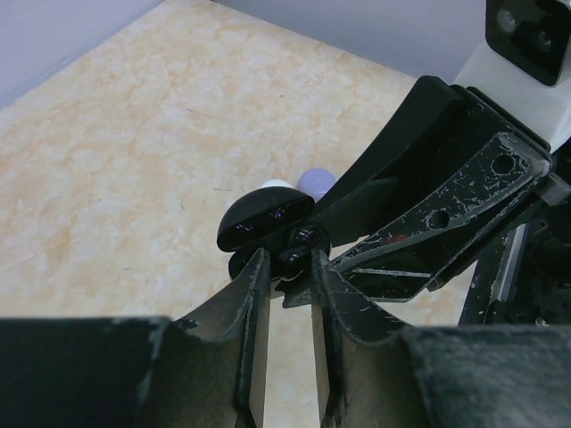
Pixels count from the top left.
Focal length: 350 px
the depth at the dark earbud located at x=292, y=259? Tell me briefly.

Measured from the camera, the dark earbud located at x=292, y=259 is 15.1 centimeters away.

